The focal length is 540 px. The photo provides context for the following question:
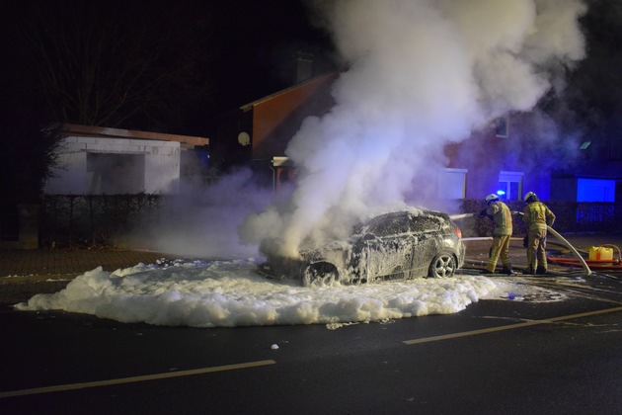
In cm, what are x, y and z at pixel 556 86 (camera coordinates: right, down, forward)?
(652, -321, 1422)

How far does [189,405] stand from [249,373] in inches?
33.9

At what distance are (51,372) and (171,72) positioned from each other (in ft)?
70.5

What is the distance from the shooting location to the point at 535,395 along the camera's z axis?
15.0ft

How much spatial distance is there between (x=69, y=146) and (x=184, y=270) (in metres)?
8.02

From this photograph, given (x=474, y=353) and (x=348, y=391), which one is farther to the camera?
(x=474, y=353)

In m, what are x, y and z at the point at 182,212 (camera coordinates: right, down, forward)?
(-3.61, 0.15, 15.02)

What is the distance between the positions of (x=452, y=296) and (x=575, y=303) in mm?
2058

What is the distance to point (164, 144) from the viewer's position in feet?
54.3

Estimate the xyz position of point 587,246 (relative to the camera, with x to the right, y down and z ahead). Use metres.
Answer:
(8.71, 1.23, 16.84)

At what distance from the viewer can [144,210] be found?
553 inches

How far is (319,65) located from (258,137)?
16.8ft

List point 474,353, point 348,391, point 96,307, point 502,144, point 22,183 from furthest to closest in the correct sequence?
point 502,144
point 22,183
point 96,307
point 474,353
point 348,391

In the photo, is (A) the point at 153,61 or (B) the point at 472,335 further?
(A) the point at 153,61

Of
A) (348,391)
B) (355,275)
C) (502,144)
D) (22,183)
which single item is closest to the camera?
(348,391)

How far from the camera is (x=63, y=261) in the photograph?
11.2 metres

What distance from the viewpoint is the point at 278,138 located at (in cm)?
2194

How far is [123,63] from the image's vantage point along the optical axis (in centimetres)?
2402

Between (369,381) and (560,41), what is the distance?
1002 cm

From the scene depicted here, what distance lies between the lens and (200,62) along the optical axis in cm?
2586

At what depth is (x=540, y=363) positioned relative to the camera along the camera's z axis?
543 cm

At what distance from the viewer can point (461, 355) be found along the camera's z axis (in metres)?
5.68

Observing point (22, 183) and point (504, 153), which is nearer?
point (22, 183)
